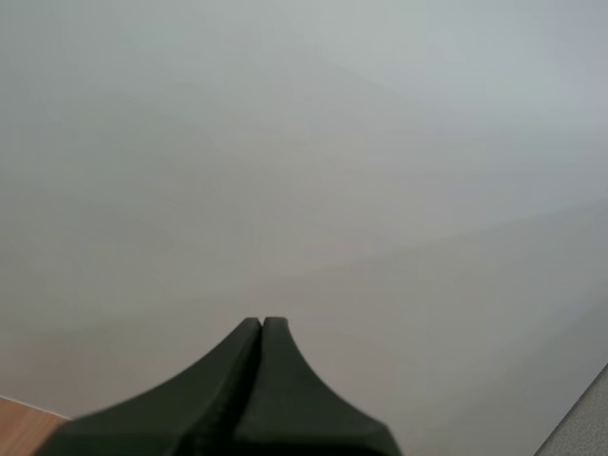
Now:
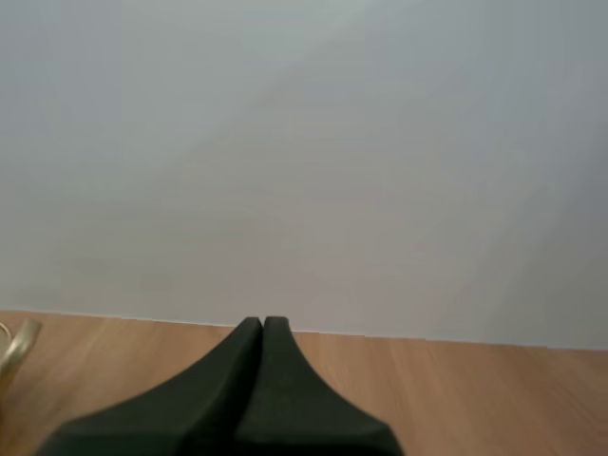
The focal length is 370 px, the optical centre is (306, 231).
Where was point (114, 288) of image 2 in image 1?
[52, 391]
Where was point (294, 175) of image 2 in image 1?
hidden
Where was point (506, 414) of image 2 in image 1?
out of view
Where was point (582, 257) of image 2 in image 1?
out of view
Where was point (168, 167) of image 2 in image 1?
[126, 326]
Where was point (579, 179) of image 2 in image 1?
[445, 423]
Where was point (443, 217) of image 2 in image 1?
hidden
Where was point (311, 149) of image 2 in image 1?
hidden
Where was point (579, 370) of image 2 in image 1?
out of view
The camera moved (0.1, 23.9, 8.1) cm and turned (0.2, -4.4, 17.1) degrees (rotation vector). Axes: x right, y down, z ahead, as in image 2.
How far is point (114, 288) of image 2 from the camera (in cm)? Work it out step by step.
Same point in image 1: (52, 391)
Lens distortion: small
Without the rotation = (52, 391) rotated by (-0.2, 4.4, -17.1) degrees = (146, 447)
Shift in y = 447 - 288 = 159 px
Pixels from centre = 447 - 231 = 216 px
Depth = (focal length · move down - pixels from centre · move ahead) / shift = (370 · 23.9 - 216 · 8.1) / 159 = (8843 - 1749.6) / 159 = 7093.4 / 159 = 44.6 cm
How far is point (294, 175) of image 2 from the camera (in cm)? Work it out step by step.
Same point in image 1: hidden, so can't triangulate
Depth ≈ 38.2 cm
